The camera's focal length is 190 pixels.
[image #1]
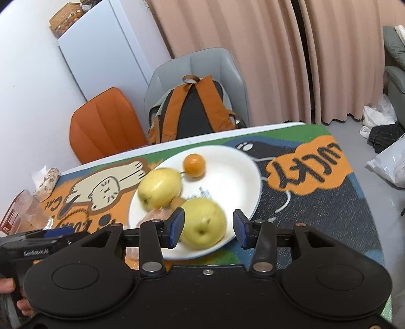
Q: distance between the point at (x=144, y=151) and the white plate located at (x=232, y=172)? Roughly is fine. ~29 cm.
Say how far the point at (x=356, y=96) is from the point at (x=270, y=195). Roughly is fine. ~167 cm.
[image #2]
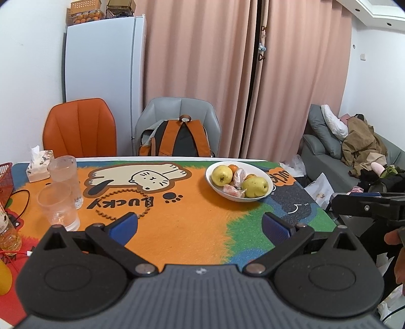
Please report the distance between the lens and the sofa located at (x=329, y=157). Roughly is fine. ~182 cm.
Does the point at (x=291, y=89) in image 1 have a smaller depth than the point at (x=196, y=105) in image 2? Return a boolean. False
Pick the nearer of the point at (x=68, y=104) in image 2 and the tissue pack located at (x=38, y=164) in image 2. The tissue pack located at (x=38, y=164) in image 2.
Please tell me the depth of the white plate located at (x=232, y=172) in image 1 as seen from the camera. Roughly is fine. ~30 cm.
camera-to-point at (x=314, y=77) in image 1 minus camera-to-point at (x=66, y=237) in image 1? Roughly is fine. ~98 cm.
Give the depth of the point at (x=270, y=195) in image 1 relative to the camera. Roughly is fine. ~27 cm.
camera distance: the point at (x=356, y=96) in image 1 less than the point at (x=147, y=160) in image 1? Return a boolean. False
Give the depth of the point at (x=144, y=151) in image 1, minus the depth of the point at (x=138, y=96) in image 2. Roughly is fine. -62 cm.
